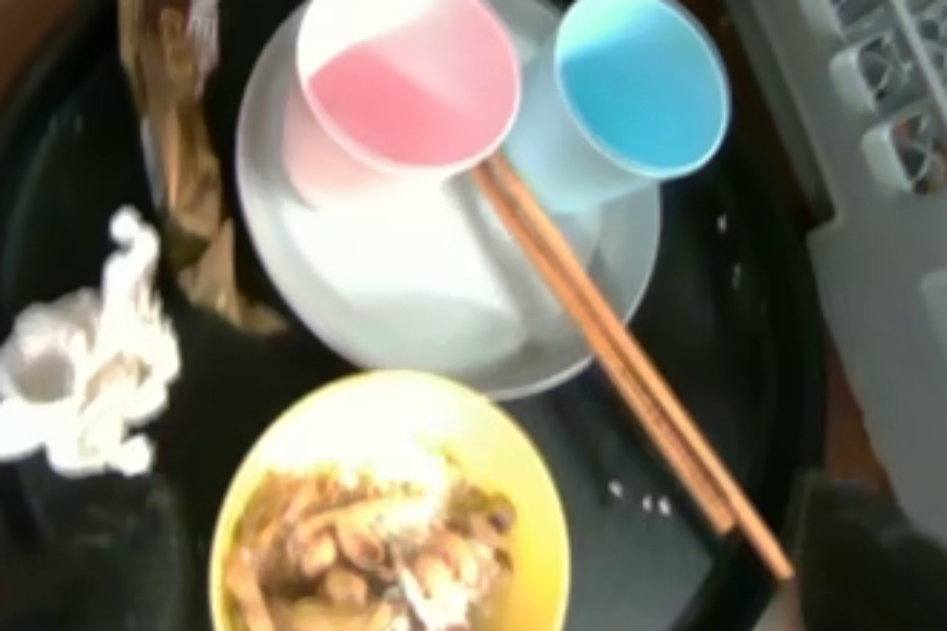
Q: Tell me the gap between the fingertips and the yellow bowl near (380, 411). [centimetres]
A: 24.6 centimetres
Q: how far left-right is the pink cup relative to the hand
[centimetres]
A: Left 3.0 centimetres
Q: Sideways distance, fingertips to the pale plate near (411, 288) (centimetres)?
A: Left 3.2 centimetres
